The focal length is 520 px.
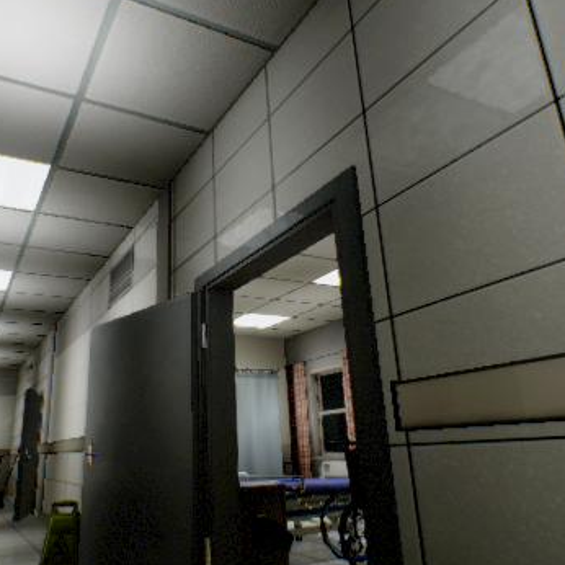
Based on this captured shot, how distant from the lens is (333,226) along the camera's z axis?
2.54 meters

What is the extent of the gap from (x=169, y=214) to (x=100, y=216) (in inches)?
42.9

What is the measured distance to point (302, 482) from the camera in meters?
4.74

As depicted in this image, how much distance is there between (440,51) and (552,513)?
1.65 meters

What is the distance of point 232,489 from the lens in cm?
343

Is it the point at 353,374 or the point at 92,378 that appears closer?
the point at 353,374

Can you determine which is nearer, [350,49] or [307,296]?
[350,49]

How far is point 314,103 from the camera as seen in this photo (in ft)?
9.21

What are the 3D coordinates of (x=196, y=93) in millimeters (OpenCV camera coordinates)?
(-600, -1300, 3532)

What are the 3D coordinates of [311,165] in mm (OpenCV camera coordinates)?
(142, -621, 2769)

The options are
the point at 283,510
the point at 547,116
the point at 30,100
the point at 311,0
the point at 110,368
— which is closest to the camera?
the point at 547,116

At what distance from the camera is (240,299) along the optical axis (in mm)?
8654

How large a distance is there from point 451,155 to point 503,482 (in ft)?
3.70

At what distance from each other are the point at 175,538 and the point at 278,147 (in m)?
2.55

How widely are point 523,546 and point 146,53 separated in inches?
121

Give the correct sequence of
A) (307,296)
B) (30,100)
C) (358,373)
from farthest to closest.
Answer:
(307,296) > (30,100) > (358,373)

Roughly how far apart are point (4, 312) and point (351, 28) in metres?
8.00

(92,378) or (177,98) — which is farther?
(92,378)

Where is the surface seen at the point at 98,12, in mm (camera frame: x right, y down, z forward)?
(-1024, -1499, 2798)

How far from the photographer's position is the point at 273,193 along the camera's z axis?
3079 mm

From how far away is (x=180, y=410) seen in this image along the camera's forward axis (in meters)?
3.57

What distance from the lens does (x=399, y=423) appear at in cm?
199

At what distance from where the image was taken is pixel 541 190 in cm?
166
